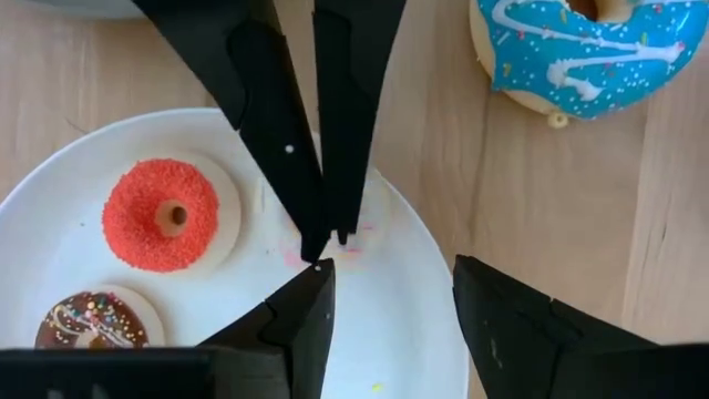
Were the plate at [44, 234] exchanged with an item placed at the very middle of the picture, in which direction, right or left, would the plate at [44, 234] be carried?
Right.

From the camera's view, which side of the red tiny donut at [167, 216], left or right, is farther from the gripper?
Left.

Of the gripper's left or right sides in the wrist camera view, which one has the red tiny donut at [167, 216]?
Left.

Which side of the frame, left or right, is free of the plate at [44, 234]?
Right.

